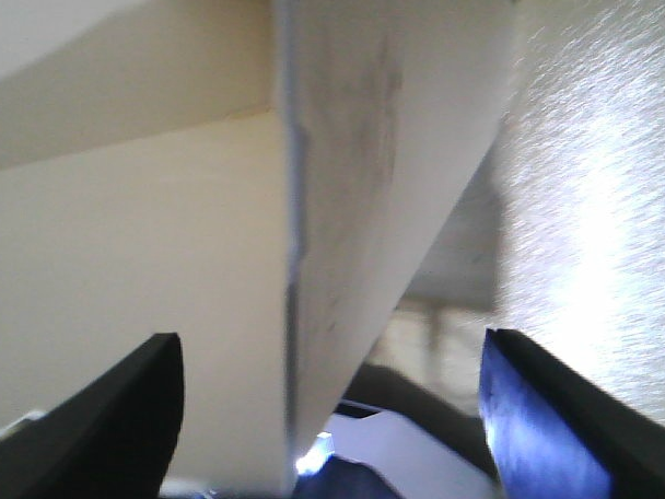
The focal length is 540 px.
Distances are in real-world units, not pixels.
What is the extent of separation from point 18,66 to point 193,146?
0.460 feet

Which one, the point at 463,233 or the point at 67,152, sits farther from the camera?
the point at 463,233

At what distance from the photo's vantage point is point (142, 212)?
1.206ft

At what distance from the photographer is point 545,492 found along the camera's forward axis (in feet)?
0.305

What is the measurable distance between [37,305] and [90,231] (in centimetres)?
7.3

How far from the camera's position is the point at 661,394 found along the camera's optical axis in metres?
0.626

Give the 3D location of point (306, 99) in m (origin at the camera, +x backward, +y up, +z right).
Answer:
(-0.111, 0.031, -0.005)

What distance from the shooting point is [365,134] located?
147 millimetres

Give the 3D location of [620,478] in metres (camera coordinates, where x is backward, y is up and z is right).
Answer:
(-0.069, -0.029, 0.036)

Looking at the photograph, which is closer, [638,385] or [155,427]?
[155,427]

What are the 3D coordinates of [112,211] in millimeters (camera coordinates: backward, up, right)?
(-362, 25, -146)

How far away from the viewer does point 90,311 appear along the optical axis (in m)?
0.290

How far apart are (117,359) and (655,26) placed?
1.711 ft

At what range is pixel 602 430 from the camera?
0.079 m

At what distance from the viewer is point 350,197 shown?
0.149 metres

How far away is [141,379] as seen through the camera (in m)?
0.095

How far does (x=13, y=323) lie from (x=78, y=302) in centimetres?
3.4

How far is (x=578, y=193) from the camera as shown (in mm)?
570

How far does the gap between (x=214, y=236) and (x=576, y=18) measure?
407 millimetres

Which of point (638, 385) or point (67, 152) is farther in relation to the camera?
point (638, 385)

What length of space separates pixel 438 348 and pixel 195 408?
573mm

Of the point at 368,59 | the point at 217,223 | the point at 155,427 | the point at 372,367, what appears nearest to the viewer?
the point at 155,427

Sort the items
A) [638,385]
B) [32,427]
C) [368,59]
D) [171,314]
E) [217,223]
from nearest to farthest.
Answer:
[32,427]
[368,59]
[171,314]
[217,223]
[638,385]
